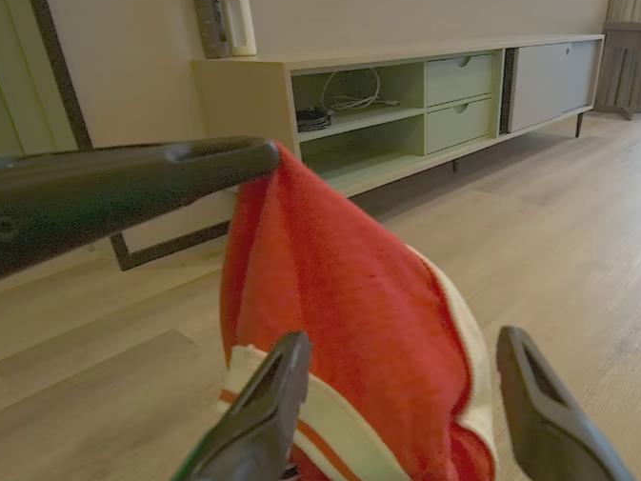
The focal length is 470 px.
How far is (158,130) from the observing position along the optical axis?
1.407 metres

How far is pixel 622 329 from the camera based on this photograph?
92.5cm

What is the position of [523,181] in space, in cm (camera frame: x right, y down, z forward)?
(84.4, -24.7, 187.9)

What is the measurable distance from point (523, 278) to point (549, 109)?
126.0 centimetres

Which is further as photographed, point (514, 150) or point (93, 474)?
point (514, 150)

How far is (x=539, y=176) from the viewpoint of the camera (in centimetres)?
191.0

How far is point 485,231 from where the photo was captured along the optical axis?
1.445m

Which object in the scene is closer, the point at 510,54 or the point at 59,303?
the point at 59,303

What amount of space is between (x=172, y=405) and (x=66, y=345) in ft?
1.264

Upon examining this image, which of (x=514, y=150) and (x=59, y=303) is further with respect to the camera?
(x=514, y=150)

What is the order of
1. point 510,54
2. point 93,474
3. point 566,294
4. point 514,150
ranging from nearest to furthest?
point 93,474 < point 566,294 < point 510,54 < point 514,150

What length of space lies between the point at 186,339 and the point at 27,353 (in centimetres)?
34.5

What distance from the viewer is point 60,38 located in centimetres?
122.0

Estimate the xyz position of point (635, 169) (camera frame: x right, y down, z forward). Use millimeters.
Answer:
(1390, -322, 1911)

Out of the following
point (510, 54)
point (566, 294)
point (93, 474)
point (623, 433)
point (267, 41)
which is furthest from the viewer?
point (510, 54)

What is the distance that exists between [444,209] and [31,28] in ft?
4.091

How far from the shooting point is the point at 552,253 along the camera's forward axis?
126.6cm

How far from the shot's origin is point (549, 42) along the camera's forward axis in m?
1.878

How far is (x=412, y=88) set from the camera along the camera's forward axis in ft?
5.034

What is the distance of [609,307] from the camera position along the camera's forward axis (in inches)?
39.53

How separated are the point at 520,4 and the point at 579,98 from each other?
57.8 cm

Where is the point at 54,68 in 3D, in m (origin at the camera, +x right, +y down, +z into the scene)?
(-0.612, -0.400, 1.226)

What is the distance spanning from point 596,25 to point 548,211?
7.169 ft
